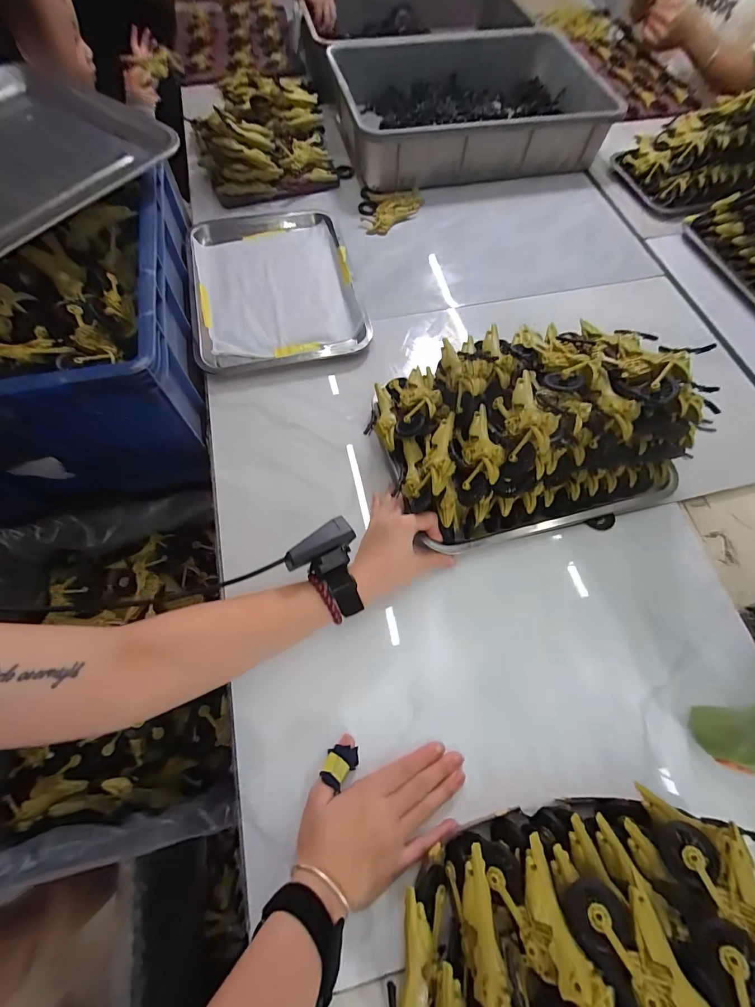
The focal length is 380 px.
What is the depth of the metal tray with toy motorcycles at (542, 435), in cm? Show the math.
Edge pixels: (381, 447), (718, 388)
Physical span ≈ 39.4 cm
Span in pixels = √((718 - 381)² + (447 - 388)²) = 342 px
Distance from the camera = focal length × physical span / span in pixels = 380 × 39.4 / 342 = 43.8 cm
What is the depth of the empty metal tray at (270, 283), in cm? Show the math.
Edge pixels: (191, 328), (372, 328)
Physical span ≈ 29.2 cm
Span in pixels = 372 - 191 = 181 px
Distance from the camera = focal length × physical span / span in pixels = 380 × 29.2 / 181 = 61.3 cm
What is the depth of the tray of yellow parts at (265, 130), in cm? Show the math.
Edge pixels: (244, 69), (271, 200)
Physical span ≈ 24.6 cm
Span in pixels = √((271 - 244)² + (200 - 69)²) = 134 px
Distance from the camera = focal length × physical span / span in pixels = 380 × 24.6 / 134 = 69.8 cm
